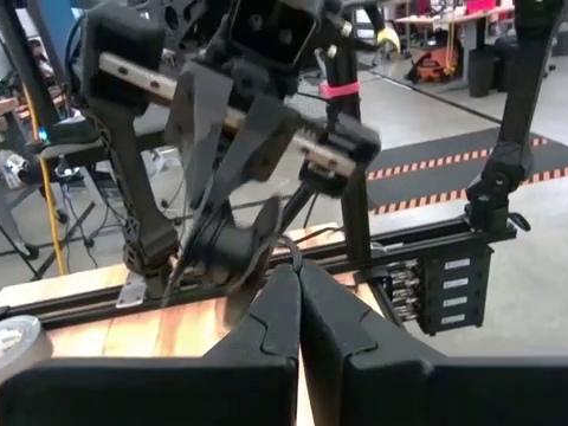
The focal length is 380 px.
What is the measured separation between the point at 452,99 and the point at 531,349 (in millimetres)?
3429

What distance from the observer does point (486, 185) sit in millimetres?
658

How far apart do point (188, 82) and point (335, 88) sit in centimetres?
38.3

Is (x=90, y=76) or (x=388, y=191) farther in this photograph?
(x=388, y=191)

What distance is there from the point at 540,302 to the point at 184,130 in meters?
1.75

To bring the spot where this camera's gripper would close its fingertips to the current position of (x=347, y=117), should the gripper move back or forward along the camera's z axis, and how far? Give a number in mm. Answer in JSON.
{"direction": "forward", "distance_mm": 135}

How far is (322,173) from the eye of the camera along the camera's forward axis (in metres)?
0.27

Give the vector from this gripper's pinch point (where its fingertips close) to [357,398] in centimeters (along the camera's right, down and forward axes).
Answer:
(0.7, 0.8, -5.1)

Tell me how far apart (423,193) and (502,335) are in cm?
115.7

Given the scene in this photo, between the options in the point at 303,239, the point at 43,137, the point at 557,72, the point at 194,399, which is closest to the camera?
the point at 194,399

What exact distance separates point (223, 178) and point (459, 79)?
5303 millimetres

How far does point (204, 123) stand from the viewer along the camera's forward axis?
202 mm

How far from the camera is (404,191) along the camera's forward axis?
2.51 metres

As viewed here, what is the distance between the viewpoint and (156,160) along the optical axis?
8.796ft

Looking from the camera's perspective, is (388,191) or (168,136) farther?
(388,191)

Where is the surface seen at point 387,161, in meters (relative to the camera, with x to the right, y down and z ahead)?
(0.789, -0.395, 2.992)

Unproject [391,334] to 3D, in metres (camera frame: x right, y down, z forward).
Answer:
(0.018, 0.021, 0.066)

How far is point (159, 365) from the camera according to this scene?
0.108ft

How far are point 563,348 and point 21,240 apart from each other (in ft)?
9.93

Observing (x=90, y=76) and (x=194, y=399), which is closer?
(x=194, y=399)

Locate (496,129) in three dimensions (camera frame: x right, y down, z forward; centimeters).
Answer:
(172.8, -68.1, 321.3)

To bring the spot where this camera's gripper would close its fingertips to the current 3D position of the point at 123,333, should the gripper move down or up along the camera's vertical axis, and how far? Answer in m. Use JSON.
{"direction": "down", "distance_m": 0.186}

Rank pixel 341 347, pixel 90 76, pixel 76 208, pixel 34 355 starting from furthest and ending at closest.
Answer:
pixel 76 208, pixel 34 355, pixel 90 76, pixel 341 347

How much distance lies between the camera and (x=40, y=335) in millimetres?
602

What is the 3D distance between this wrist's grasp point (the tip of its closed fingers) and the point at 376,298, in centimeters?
55.0

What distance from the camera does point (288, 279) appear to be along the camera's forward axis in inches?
3.62

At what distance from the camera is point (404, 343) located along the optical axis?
0.06 m
